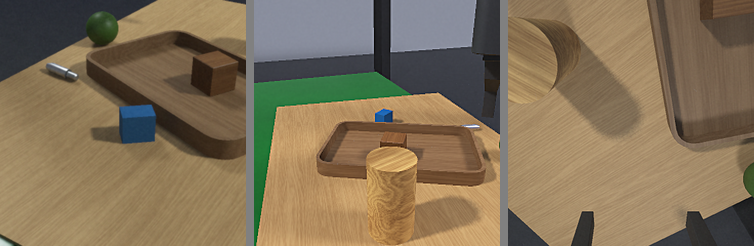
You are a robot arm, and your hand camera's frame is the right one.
- Roughly how much farther back than pixel (x=625, y=36) is pixel (x=606, y=137)? Use a full sentence.
- From the camera, pixel (x=606, y=137) is more distant than pixel (x=625, y=36) by 36 mm.
- Depth to the tray seen at (x=738, y=60), please. Use a full sentence.
- The camera sees the tray seen at (x=738, y=60) at a depth of 228 mm.
- Tell me how far into the scene pixel (x=594, y=186) sits, measured from the camera. Use a full sentence.
- The distance between the lens and pixel (x=594, y=186) is 278 mm.
- How far away from the viewer does the cylinder seen at (x=524, y=56) sit? Use a full sentence.
- The distance from the camera to the cylinder seen at (x=524, y=56) is 141 mm.
- Which of the two, pixel (x=511, y=7) or pixel (x=673, y=169), is further from the camera? Use a full sentence.
- Out of pixel (x=511, y=7) and pixel (x=673, y=169), the one further from the camera is pixel (x=673, y=169).
